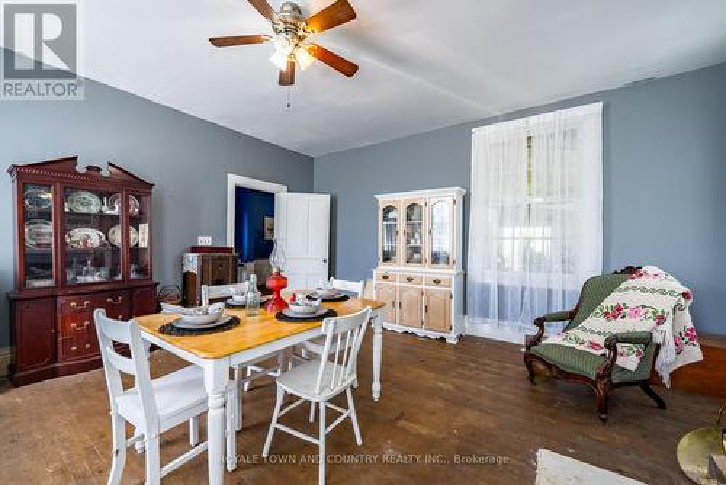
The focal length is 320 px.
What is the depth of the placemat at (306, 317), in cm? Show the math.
Endpoints: (275, 317), (337, 315)
Actual span ≈ 35.2 cm
Span in the image = √((337 − 275)² + (317 − 315)²) = 62 px
Distance from the camera = focal length × actual span / span in the image = 320 × 35.2 / 62 = 181.7 cm
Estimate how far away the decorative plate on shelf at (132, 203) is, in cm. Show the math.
Endpoints: (107, 203), (141, 206)
Actual span ≈ 33.3 cm
Span in the image = √((141 − 107)² + (206 − 203)²) = 34 px
Distance from the camera = focal length × actual span / span in the image = 320 × 33.3 / 34 = 313.4 cm
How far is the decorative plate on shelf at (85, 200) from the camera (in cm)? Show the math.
Endpoints: (65, 200), (101, 203)
Actual span ≈ 32.6 cm
Span in the image = √((101 − 65)² + (203 − 200)²) = 36 px
Distance from the camera = focal length × actual span / span in the image = 320 × 32.6 / 36 = 289.8 cm
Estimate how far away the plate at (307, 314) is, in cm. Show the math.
Endpoints: (281, 312), (328, 311)
Actual span ≈ 27.8 cm
Span in the image = √((328 − 281)² + (312 − 311)²) = 47 px
Distance from the camera = focal length × actual span / span in the image = 320 × 27.8 / 47 = 189.3 cm
